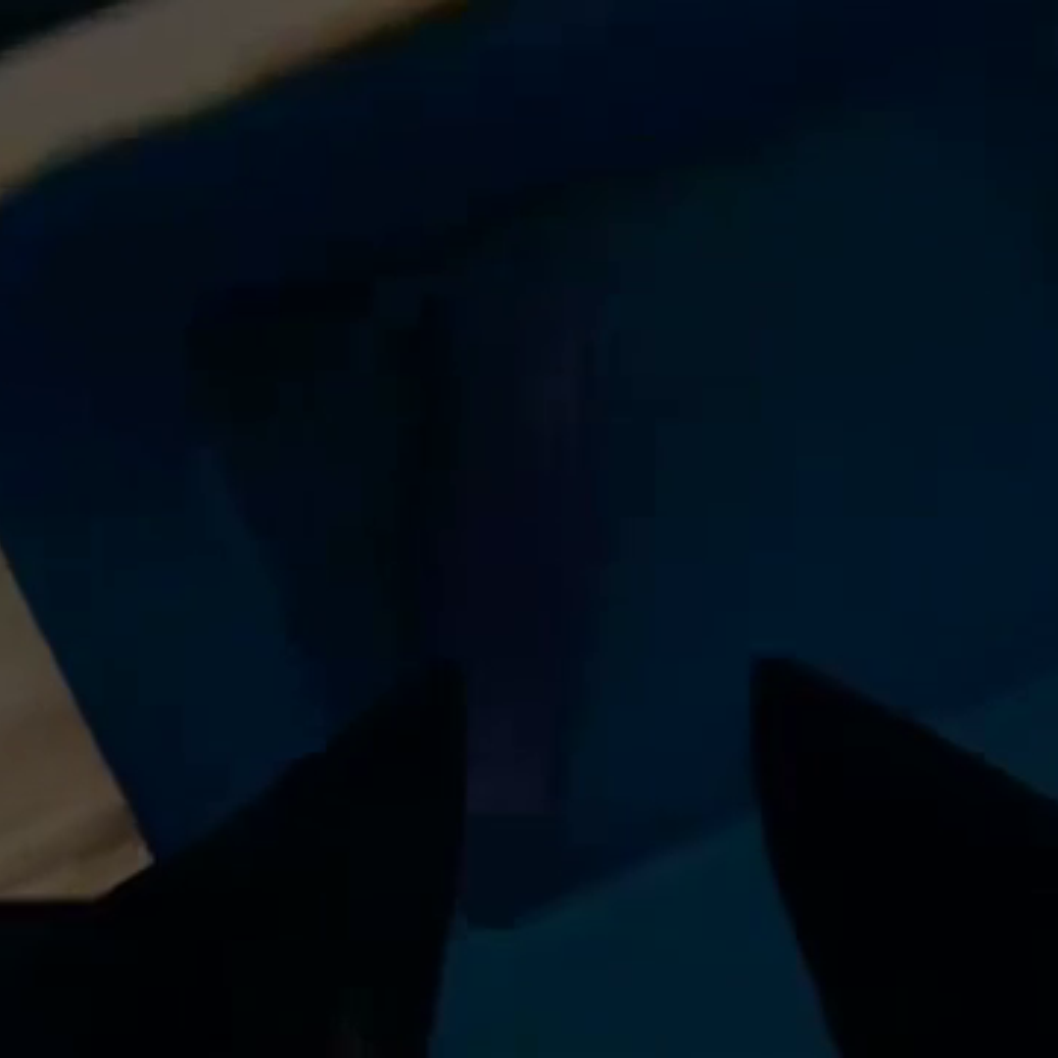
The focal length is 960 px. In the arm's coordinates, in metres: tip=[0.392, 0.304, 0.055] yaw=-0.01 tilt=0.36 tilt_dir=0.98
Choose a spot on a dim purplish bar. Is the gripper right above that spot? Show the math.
Dim purplish bar: at (521, 636)
Spot straight below the gripper: (525, 641)
Error right in the picture ≈ -0.001 m
Error up in the picture ≈ 0.001 m
Picture right, in the arm's axes = (cos(yaw), sin(yaw)) = (cos(-0.01), sin(-0.01)) = (1.000, -0.010)
Picture up, in the arm's axes = (-sin(yaw), cos(yaw)) = (0.010, 1.000)
Move = error right × picture right + error up × picture up = -0.001 × (1.000, -0.010) + 0.001 × (0.010, 1.000) = (-0.001, 0.001) m
New position = tip + move = (0.392, 0.304) + (-0.001, 0.001) = (0.391, 0.305) m
Length of the move = √((-0.001)² + 0.001²) = 0.001 m
Lined up (within 0.02 m)? 0.001 < 0.02, so yes
